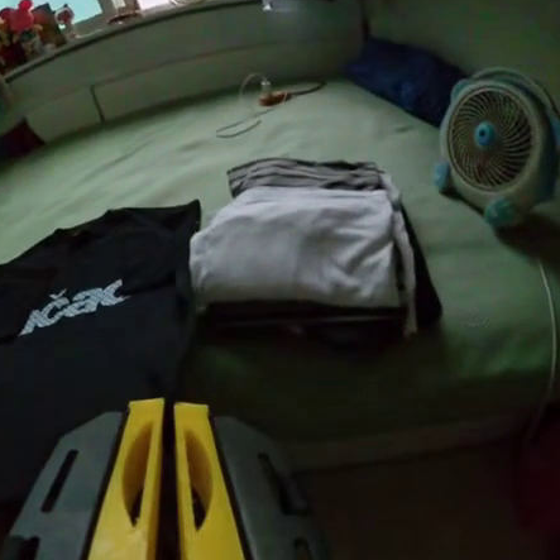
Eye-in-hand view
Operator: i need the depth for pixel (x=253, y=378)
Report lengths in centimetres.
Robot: 51.8 centimetres
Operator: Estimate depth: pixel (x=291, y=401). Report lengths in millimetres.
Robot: 512 millimetres
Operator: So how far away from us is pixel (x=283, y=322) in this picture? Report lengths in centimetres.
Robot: 51.3 centimetres
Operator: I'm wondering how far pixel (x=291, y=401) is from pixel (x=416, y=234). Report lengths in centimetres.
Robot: 44.4 centimetres
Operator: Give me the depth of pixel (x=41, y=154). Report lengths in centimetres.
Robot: 166.5 centimetres
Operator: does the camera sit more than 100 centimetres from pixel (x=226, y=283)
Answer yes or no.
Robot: No
